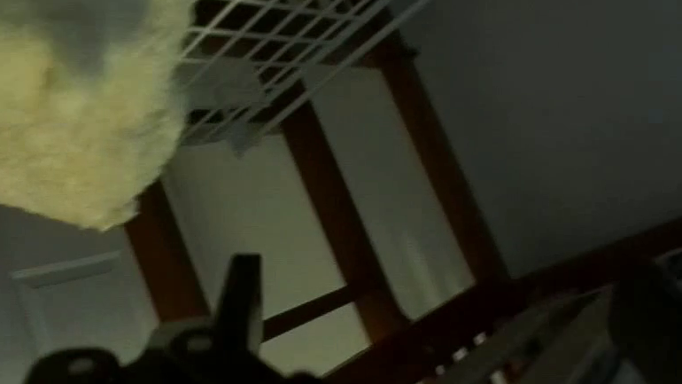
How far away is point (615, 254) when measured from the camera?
112.1cm

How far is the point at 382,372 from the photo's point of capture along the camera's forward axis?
0.806m

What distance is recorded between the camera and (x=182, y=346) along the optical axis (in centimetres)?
11.2

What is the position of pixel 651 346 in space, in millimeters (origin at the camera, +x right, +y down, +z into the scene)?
(67, 34, 144)

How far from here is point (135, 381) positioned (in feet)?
0.357

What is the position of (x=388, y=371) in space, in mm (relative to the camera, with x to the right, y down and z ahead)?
(59, 225, 816)

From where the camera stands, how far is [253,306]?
132 mm

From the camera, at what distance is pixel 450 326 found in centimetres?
94.3

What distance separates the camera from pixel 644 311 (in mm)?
147

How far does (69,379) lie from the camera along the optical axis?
0.099 m

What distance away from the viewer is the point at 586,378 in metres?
0.554
